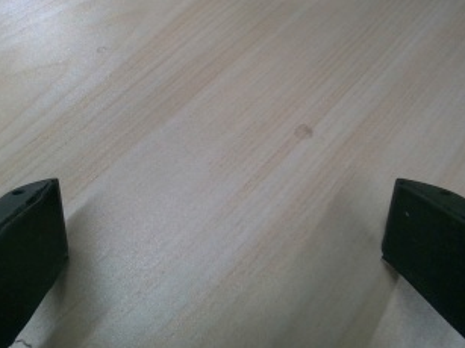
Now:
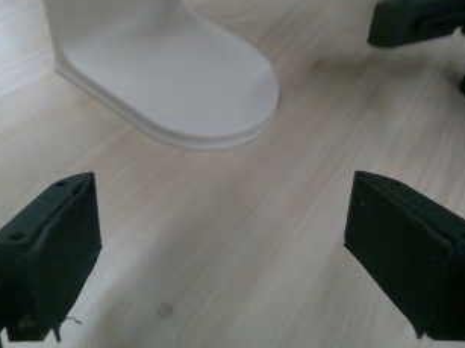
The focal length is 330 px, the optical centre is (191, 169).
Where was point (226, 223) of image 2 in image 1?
[363, 51]
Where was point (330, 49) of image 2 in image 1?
out of view
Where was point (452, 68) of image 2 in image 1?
out of view
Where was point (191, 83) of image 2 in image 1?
out of view
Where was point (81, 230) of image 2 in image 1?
on the gripper
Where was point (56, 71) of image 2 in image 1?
out of view
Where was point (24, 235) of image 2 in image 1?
on the gripper
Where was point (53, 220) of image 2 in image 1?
on the gripper
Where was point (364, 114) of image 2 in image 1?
out of view
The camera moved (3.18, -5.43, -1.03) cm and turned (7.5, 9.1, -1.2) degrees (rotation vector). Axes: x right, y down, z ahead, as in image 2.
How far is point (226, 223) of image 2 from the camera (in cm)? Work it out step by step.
Same point in image 1: (363, 51)
Lens distortion: small
Corrected for the turn = (363, 51) rotated by (-7.5, -9.1, 1.2) degrees = (298, 106)
Disparity in y = 106 - 223 = -117 px
Pixels from centre = 106 - 169 = -63 px
Depth = (focal length * move down - pixels from centre * move ahead) / disparity = (330 * (-5.43) - (-63) * (-1.03)) / (-117) = (-1791.9 - 64.89) / (-117) = -1856.79 / (-117) = 15.9 cm
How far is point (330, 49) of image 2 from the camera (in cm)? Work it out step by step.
Same point in image 1: out of view, so can't triangulate
Depth by eye: about 25.9 cm
